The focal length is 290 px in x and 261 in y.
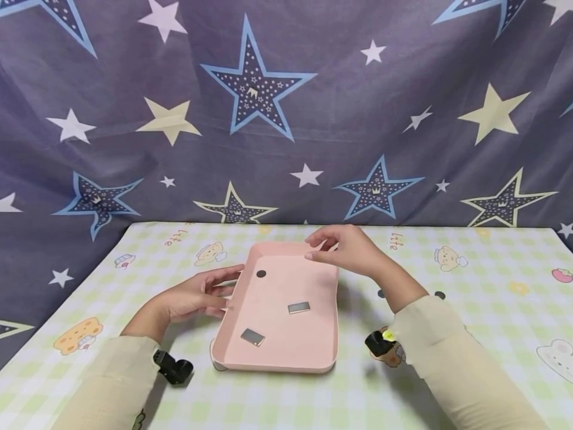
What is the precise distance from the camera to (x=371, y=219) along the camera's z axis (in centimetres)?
68.0

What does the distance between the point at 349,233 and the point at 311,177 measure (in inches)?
8.15

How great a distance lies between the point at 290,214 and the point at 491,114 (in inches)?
17.98

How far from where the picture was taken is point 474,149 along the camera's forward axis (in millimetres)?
515

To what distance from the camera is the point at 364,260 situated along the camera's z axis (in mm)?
382

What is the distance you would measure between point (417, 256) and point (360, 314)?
0.662 ft

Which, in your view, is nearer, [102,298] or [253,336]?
[253,336]

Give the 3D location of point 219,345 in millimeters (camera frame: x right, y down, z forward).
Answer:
(-107, 234, 487)

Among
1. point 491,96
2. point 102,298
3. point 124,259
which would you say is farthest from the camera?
point 124,259

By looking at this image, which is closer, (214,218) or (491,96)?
(491,96)

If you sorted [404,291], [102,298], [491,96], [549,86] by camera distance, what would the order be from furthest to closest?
[102,298]
[491,96]
[549,86]
[404,291]

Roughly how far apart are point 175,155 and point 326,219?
1.208 ft

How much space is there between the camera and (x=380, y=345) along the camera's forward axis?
0.35 meters

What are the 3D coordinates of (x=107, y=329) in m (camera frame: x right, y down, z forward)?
(-0.304, 0.219, 0.545)

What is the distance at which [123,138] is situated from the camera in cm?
59.2

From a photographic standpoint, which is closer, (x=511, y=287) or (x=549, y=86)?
(x=549, y=86)

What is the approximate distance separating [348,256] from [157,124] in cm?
45.1

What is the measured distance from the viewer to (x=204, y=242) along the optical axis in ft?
2.31

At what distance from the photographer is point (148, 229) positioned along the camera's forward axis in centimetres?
76.7

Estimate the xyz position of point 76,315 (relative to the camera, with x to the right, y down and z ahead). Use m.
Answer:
(-0.370, 0.199, 0.571)

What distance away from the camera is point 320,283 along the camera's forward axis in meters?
0.56

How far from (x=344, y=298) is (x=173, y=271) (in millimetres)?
362

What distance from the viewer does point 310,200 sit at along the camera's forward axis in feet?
2.09
